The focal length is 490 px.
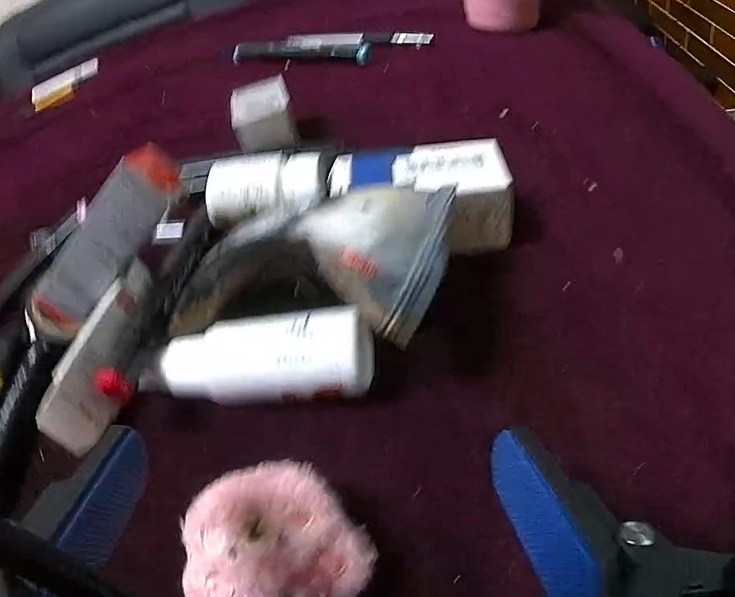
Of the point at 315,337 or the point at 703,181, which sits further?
the point at 703,181

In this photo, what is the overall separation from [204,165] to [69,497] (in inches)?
9.32

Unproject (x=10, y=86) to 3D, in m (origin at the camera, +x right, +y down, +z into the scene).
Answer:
(-1.178, -0.727, 1.211)

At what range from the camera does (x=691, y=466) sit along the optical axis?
0.132 m

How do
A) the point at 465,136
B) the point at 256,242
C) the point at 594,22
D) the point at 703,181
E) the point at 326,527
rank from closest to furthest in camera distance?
the point at 326,527, the point at 256,242, the point at 703,181, the point at 465,136, the point at 594,22

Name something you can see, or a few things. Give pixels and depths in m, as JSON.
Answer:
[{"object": "white bottle", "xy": [267, 358], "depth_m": 0.160}, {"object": "pink fluffy ball", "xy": [275, 545], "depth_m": 0.119}]

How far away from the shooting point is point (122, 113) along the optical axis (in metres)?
0.402

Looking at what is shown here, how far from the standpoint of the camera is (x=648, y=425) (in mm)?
145

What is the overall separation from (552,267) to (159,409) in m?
0.174

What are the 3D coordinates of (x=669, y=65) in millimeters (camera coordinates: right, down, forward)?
(236, -175, 292)

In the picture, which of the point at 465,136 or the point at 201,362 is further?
the point at 465,136

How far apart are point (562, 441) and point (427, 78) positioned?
10.52 inches

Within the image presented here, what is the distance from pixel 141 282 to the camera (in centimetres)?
19.5

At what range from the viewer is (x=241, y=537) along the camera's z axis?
0.396 ft

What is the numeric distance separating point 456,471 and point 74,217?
21.1cm

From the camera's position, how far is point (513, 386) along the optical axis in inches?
6.57

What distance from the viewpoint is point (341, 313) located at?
0.162 meters

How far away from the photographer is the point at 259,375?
0.160m
